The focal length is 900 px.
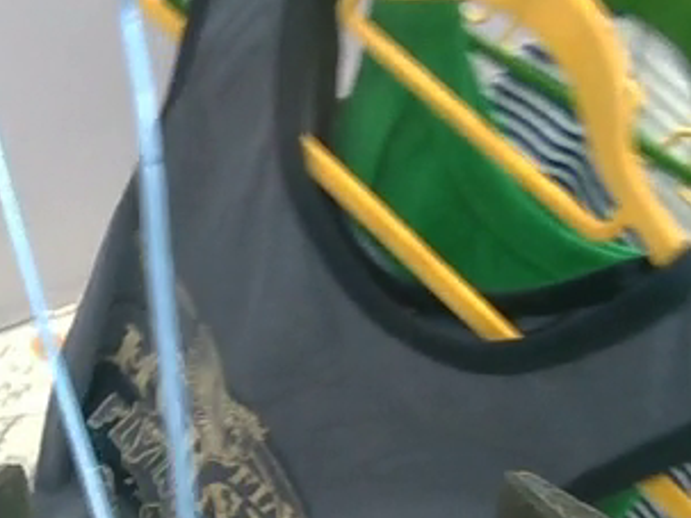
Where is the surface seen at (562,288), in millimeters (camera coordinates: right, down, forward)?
(85, 13, 365)

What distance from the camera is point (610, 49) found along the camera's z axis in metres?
0.327

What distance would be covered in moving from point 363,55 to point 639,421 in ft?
0.638

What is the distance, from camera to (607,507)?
1.230 ft

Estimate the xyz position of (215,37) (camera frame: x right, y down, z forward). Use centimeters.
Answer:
(-6.3, -10.4, 44.0)

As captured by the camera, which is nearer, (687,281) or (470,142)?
(687,281)

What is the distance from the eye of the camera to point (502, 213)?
0.395 metres

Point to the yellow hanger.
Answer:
[559, 33]

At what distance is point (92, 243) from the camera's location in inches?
32.23

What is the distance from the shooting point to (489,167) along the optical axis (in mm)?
393

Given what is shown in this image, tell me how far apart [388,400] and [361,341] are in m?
0.031

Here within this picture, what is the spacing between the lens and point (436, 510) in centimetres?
41.5

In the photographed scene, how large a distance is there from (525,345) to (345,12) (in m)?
0.160

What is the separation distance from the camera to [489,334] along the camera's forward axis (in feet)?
1.270

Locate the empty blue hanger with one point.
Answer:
[165,352]

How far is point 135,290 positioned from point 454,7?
0.830 feet

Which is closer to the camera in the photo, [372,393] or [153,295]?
[372,393]

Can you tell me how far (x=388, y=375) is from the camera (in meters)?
0.421

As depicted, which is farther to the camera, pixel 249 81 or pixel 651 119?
pixel 651 119
